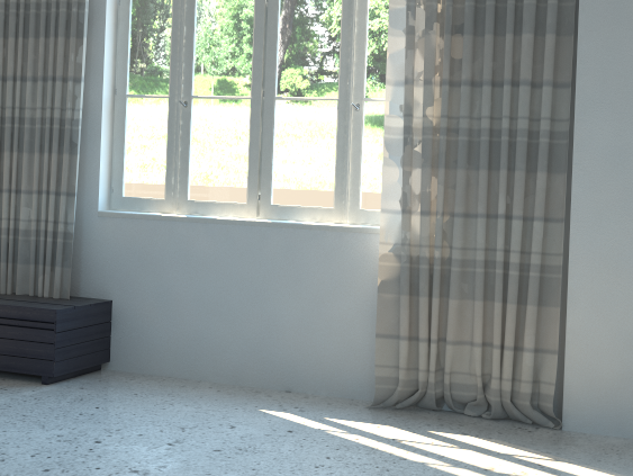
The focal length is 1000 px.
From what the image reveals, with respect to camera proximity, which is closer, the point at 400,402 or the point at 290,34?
the point at 400,402

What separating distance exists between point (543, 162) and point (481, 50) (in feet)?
2.20

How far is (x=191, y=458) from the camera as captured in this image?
13.9 feet

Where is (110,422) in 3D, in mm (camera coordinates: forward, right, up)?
(4802, -950, -853)

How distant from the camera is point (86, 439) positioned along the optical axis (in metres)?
4.50

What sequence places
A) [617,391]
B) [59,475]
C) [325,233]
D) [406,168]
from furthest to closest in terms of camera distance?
1. [325,233]
2. [406,168]
3. [617,391]
4. [59,475]

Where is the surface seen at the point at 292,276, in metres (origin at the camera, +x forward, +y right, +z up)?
(5.49, -0.13, -0.21)

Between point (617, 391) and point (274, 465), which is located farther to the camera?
point (617, 391)

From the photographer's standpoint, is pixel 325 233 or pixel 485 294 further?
pixel 325 233

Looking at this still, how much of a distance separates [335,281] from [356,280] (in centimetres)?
12

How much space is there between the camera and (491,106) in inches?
194

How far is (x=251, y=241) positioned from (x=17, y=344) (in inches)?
54.2

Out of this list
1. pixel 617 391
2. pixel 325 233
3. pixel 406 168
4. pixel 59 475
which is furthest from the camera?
pixel 325 233

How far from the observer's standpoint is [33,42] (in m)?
5.99

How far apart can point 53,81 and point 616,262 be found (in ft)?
11.2

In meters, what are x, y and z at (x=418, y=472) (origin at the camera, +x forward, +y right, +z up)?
(4.11, 0.42, -0.95)

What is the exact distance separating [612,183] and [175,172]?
8.29ft

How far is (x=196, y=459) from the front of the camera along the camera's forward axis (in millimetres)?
4231

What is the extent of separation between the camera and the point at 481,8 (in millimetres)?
4957

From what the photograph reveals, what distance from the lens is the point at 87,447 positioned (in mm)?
4388

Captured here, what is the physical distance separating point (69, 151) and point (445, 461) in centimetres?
296

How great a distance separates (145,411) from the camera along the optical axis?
16.5 feet

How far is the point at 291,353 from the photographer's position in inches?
217
